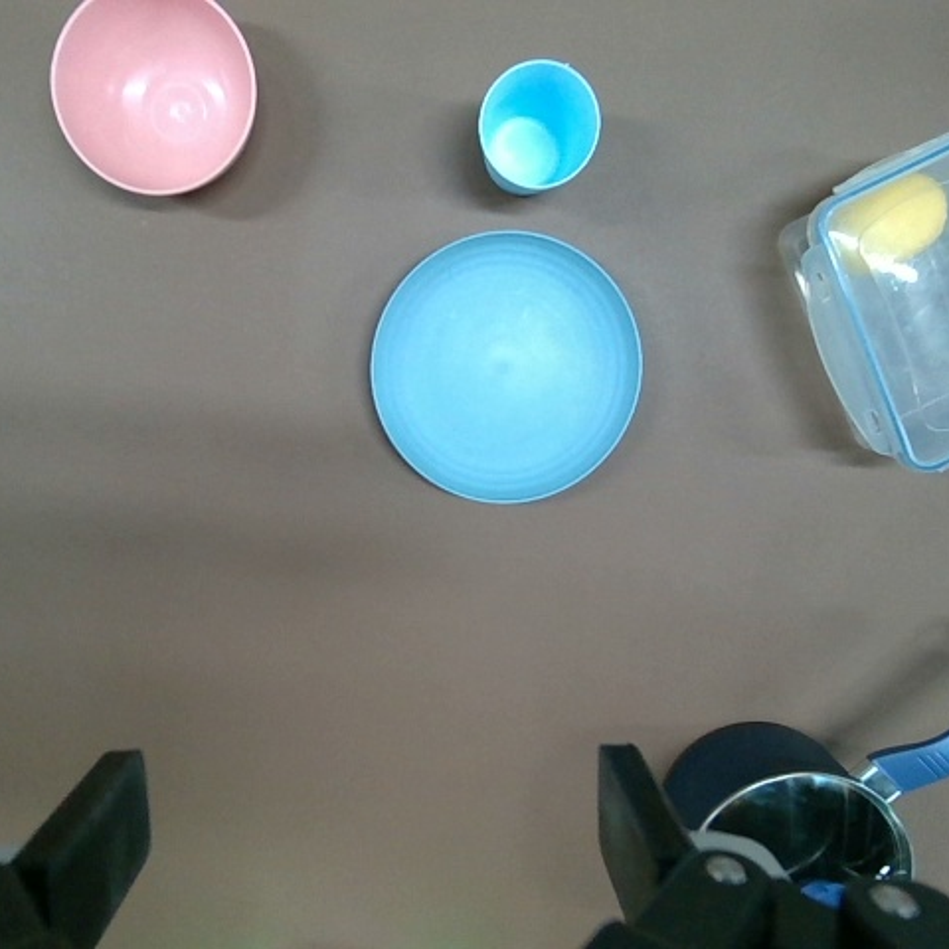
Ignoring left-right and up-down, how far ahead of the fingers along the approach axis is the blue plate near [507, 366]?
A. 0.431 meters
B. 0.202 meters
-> A. 0.431 meters
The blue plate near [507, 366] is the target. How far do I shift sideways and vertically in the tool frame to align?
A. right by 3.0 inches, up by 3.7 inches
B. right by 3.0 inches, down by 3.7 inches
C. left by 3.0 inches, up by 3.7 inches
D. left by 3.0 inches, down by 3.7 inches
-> A. right by 3.0 inches, up by 3.7 inches
